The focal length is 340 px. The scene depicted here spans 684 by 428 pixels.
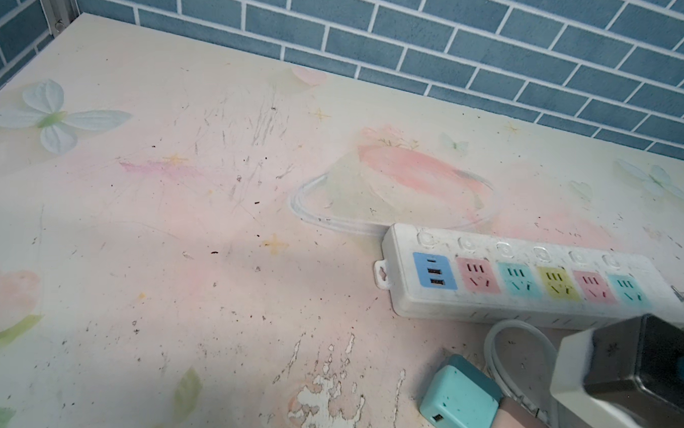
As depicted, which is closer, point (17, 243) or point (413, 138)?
point (17, 243)

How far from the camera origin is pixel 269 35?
53.5cm

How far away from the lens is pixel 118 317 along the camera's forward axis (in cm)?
22.8

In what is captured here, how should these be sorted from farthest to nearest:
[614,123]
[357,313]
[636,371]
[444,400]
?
[614,123] > [357,313] > [444,400] > [636,371]

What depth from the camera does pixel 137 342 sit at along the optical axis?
22.1 cm

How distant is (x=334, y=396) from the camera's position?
0.766ft

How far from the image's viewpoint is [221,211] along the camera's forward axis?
0.314 metres

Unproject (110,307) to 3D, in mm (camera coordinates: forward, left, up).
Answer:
(231, 167, -63)

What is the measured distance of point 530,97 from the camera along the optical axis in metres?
0.632

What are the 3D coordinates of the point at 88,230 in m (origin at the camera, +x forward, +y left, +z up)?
(0.267, 0.208, -0.013)

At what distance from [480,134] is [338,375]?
0.431 m

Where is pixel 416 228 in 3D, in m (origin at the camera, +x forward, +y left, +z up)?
(0.324, -0.068, -0.015)

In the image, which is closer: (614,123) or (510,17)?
(510,17)

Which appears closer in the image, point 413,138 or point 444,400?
point 444,400

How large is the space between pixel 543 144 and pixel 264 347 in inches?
21.52

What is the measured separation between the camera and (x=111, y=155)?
0.324 metres

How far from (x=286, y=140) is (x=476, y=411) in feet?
1.044

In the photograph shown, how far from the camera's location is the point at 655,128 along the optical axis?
2.249 feet

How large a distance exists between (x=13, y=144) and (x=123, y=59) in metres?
0.183

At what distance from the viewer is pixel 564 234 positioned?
439 mm

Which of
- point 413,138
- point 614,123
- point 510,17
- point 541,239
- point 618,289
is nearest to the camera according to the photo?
point 618,289

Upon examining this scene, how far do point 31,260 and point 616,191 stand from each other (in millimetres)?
719

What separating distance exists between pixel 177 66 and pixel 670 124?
0.850 m
